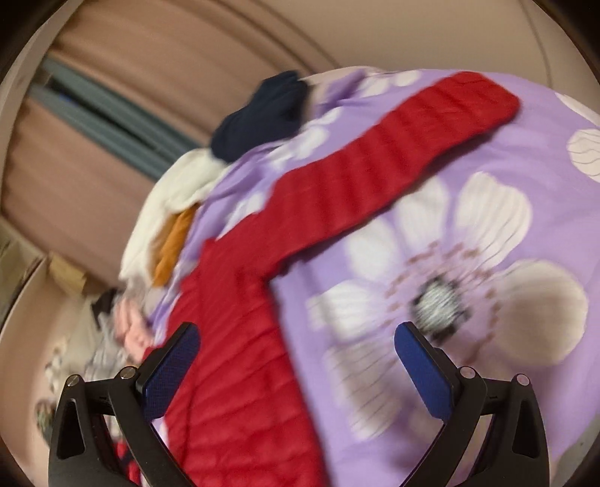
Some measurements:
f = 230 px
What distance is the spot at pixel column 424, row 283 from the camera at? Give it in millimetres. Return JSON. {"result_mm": 169}
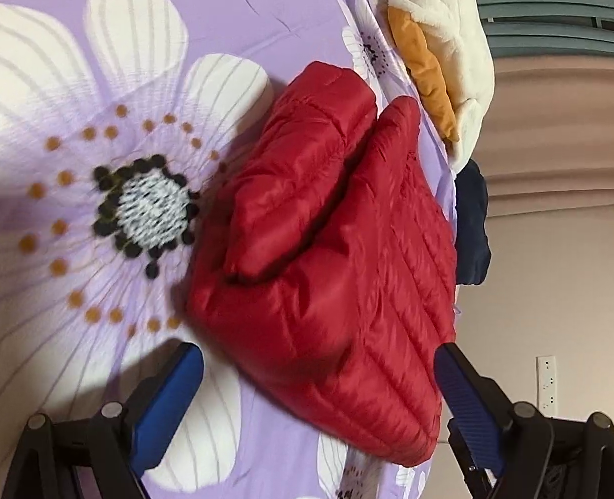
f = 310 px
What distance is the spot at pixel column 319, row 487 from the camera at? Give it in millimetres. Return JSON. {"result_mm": 187}
